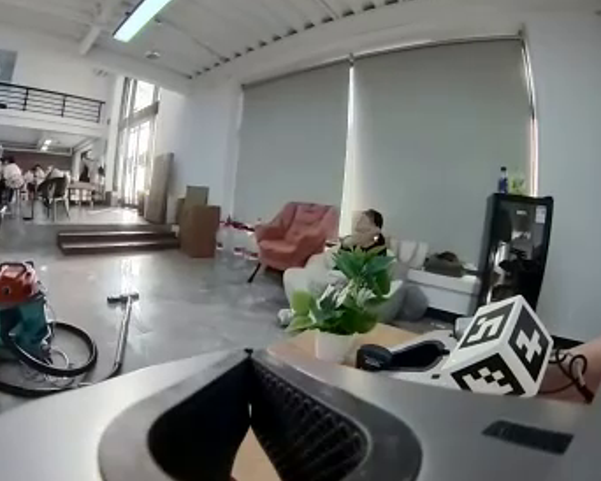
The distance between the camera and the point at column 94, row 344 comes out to 1.08 m.
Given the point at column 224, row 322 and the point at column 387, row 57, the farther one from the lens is the point at column 387, row 57.
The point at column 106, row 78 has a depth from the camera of 3.53 m.
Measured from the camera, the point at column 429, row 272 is 2.32 m away.
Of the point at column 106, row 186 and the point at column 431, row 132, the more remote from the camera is the point at column 106, row 186.
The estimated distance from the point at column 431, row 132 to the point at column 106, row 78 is 5.26 m.
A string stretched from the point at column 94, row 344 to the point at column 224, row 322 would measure 0.86 m.
